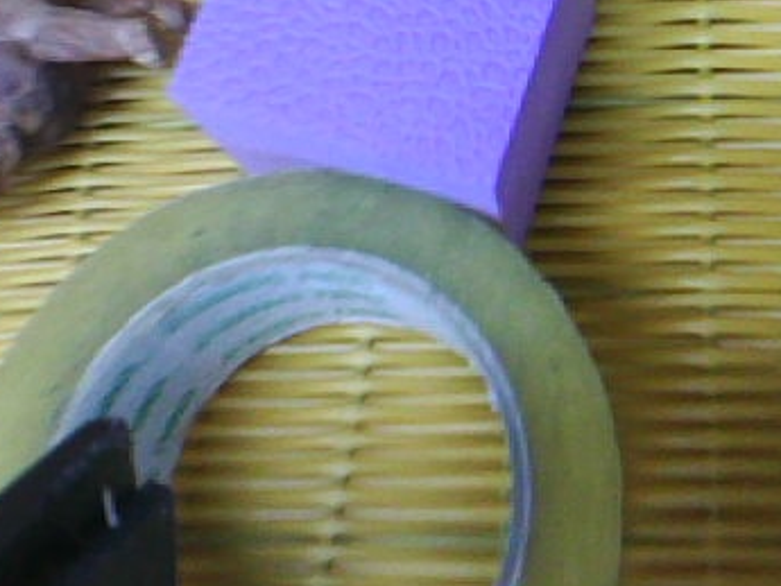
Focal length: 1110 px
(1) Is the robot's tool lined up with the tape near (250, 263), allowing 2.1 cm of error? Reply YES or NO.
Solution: NO
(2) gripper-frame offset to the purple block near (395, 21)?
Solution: left by 1.6 cm, up by 3.0 cm, forward by 9.1 cm
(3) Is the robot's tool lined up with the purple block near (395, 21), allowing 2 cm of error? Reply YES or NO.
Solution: NO
